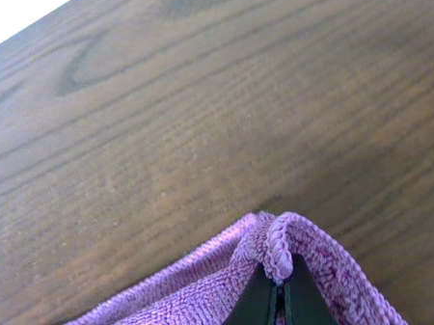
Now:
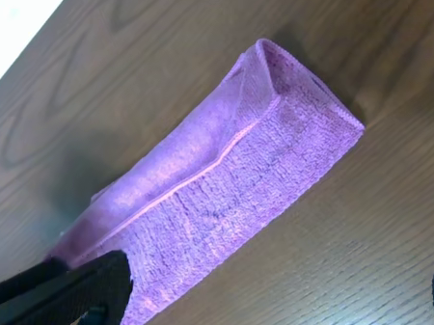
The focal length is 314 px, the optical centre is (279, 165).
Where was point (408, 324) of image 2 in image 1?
out of view
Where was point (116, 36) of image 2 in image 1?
[60, 100]
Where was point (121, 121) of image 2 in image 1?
[6, 244]
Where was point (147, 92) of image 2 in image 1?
[67, 207]
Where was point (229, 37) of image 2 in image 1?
[236, 157]
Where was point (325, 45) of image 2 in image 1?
out of view
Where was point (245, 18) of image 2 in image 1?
[274, 133]
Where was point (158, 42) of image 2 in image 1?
[116, 129]
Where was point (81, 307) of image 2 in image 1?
on the gripper
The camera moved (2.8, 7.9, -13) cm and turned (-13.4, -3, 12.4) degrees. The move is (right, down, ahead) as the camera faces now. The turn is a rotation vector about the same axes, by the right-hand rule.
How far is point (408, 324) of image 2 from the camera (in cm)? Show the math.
In image 1: out of view, so can't triangulate
Depth by eye ≈ 20.7 cm
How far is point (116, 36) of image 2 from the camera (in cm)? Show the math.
In image 1: (60, 100)
Lens distortion: small
Without the rotation = (60, 100) rotated by (13.4, 3, -12.4) degrees = (55, 73)
Parallax in x = 55 - 116 = -61 px
Pixels from centre = 55 - 279 = -224 px
Depth = (focal length × move right - pixels from centre × move ahead) / parallax = (314 × 2.8 - (-224) × (-13)) / (-61) = (879.2 - 2912) / (-61) = -2032.8 / (-61) = 33.3 cm
